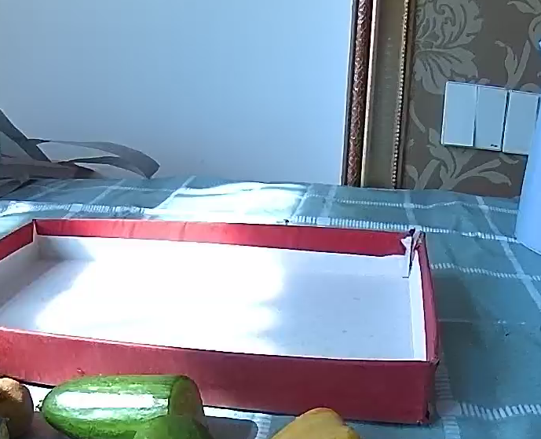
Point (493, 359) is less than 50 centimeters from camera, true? yep
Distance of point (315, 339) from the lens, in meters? 0.338 meters
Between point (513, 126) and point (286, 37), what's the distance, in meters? 0.344 meters
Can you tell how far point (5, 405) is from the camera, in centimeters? 23.8 centimeters
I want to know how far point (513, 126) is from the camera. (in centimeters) 75.8 centimeters
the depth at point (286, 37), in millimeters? 833 millimeters
